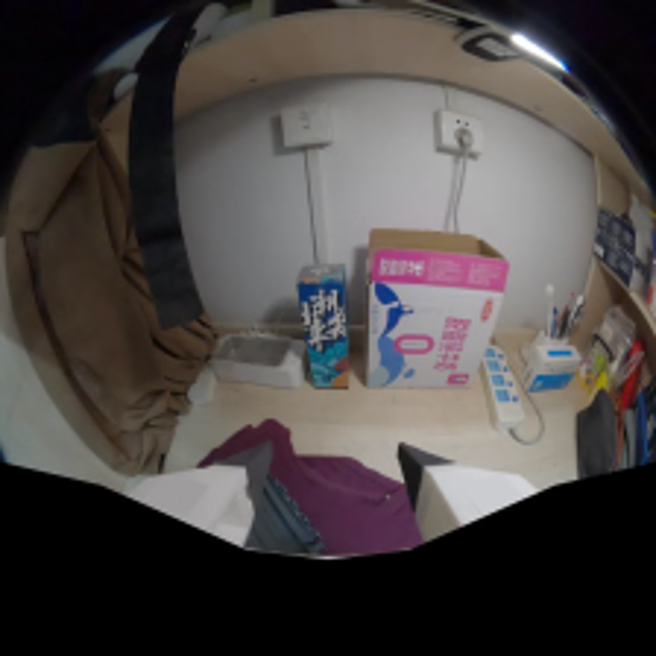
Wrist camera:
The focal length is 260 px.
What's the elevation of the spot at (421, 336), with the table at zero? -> ~13.2 cm
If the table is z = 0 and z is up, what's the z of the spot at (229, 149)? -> ~47.3 cm
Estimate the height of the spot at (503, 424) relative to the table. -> ~2.4 cm
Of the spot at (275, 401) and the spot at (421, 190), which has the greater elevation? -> the spot at (421, 190)
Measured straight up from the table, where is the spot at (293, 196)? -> ~34.0 cm
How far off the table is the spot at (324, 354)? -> ~9.3 cm
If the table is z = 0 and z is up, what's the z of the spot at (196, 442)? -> ~0.0 cm
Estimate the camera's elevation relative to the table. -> ~39.4 cm
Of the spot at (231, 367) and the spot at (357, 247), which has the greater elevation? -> the spot at (357, 247)
